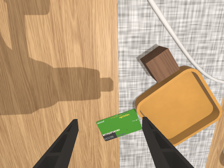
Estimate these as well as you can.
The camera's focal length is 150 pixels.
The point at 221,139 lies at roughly 13.3 inches from the camera.
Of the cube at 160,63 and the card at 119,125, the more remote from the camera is the card.
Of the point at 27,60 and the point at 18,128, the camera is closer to the point at 27,60.
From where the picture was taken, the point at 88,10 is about 9.3 inches away.
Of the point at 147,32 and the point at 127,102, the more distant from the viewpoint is the point at 127,102.
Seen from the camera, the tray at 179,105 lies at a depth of 11.7 inches.
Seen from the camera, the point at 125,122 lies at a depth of 12.2 inches.
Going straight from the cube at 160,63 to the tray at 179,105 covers 4.7 inches.
